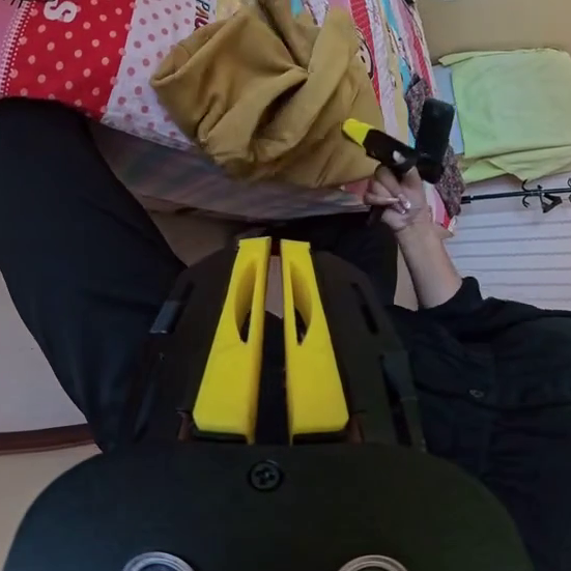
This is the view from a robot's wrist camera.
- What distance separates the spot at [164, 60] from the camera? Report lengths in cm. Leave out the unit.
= 22.7
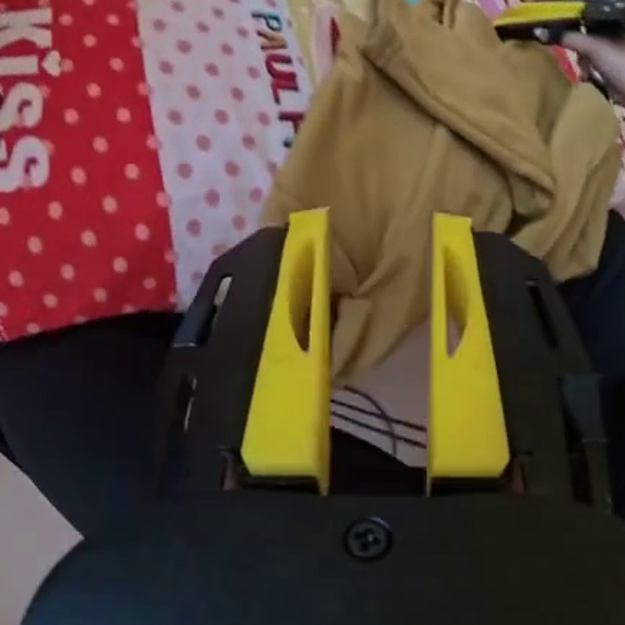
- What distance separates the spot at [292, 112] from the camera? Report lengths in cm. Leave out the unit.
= 23.6
